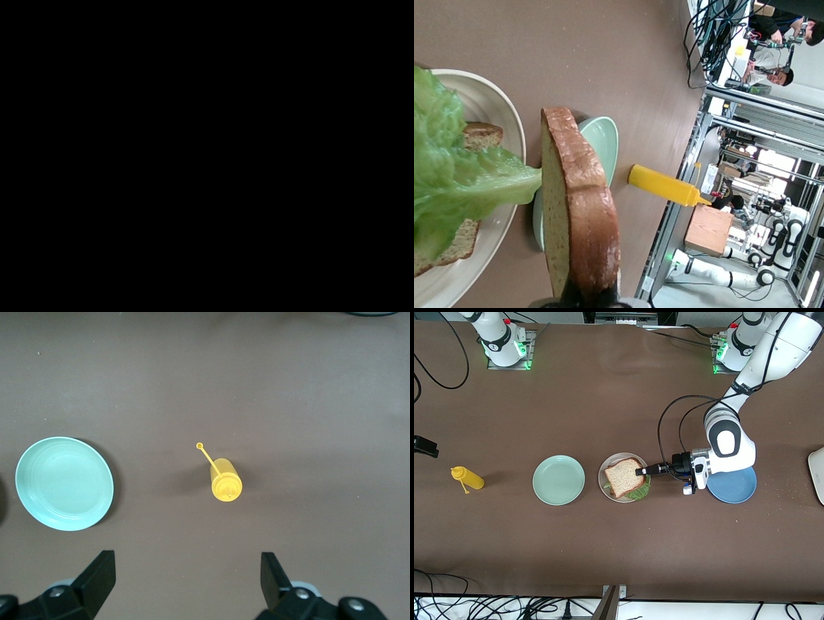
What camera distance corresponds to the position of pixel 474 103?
25.8cm

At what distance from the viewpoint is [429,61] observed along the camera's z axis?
22.8cm

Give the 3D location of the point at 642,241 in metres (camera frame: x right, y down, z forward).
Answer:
(0.079, 0.297, 1.208)

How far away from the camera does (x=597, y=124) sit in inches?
18.69

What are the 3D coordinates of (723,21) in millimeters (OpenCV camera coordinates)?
(323, -411, 1086)

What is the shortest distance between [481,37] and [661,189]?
543 mm

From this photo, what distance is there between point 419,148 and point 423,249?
8.0 cm

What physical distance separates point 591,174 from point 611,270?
0.039 metres

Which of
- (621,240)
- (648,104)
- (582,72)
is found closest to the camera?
(582,72)

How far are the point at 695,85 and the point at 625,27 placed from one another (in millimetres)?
736

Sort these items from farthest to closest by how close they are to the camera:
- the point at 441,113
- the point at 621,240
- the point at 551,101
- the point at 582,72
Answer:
1. the point at 621,240
2. the point at 582,72
3. the point at 551,101
4. the point at 441,113

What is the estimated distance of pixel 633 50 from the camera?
557 mm

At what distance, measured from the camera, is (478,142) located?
265mm

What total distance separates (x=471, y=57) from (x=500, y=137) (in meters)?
0.066

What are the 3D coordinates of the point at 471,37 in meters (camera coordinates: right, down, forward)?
(-0.107, -0.085, 0.254)

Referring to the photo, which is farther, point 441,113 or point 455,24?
point 455,24

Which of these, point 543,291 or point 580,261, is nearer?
point 580,261

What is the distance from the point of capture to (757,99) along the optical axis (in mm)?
1329

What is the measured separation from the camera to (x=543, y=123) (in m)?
0.182

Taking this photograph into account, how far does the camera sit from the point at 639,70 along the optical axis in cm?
61.6

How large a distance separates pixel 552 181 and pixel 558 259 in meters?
0.036

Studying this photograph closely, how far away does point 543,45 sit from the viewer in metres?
0.337

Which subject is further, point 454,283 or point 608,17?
point 608,17
